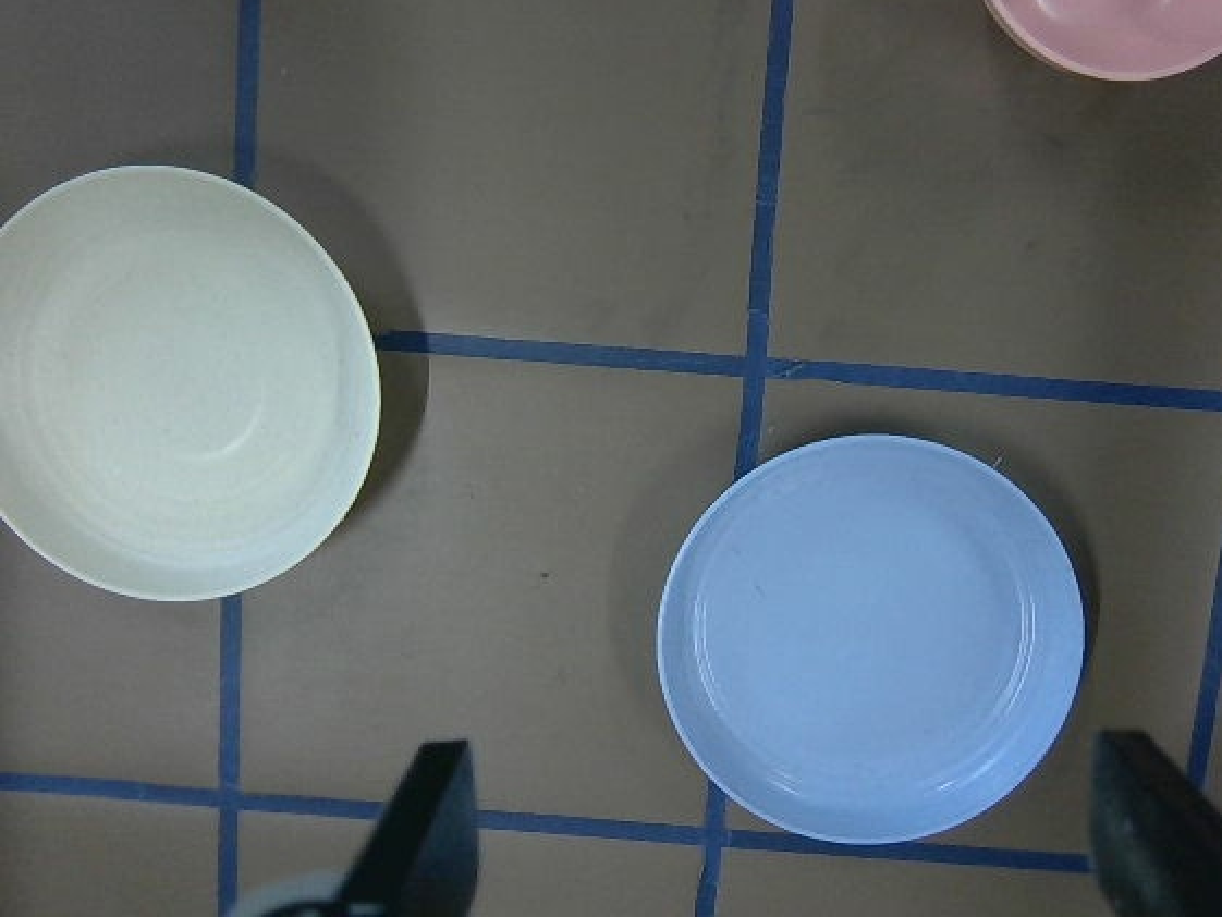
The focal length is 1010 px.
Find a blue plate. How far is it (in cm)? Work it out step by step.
Location: (872, 639)
Edge pixels: (666, 589), (1078, 692)
Apparent size = sqrt((1078 - 666)^2 + (692 - 589)^2) = 425 px
True size: about 20.2 cm
Depth = focal length * true size / apparent size = 1010 * 20.2 / 425 = 48.0 cm
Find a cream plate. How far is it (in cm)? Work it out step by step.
Location: (181, 380)
Edge pixels: (190, 170), (190, 600)
Apparent size = 600 - 170 = 430 px
True size: about 19.8 cm
Depth = focal length * true size / apparent size = 1010 * 19.8 / 430 = 46.5 cm
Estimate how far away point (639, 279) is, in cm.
47.7
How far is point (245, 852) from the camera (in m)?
0.514
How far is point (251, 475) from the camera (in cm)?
48.2
